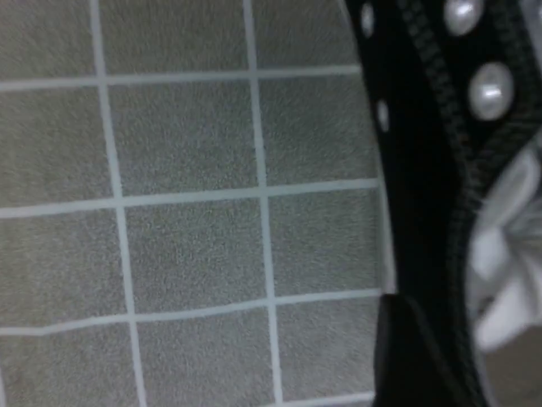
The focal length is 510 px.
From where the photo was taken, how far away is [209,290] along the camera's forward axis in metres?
0.174

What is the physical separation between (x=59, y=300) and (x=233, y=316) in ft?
0.187

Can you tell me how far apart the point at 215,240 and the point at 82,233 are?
1.70 inches

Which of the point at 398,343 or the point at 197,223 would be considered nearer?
the point at 398,343

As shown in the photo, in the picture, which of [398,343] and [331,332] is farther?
[331,332]

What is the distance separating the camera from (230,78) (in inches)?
6.63

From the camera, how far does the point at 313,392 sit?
18.1cm

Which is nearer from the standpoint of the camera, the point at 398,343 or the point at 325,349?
the point at 398,343

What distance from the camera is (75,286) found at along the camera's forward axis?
17.1 cm

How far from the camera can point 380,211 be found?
0.575 feet

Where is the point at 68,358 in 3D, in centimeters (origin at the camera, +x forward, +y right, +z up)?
(17.3, -6.7, -5.2)

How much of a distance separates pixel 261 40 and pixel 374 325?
10.6 cm

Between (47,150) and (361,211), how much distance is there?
0.343 ft

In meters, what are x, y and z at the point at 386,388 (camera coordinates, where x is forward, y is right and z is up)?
(0.082, 0.019, -0.030)

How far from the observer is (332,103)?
171 mm

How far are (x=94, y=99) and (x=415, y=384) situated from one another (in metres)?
0.131

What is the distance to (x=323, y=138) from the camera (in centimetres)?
17.2

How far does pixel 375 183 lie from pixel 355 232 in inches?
0.72

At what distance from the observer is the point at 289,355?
0.587 ft

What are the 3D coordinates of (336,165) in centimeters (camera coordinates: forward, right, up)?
(17.3, 2.2, 1.3)

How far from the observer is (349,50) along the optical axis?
0.169m
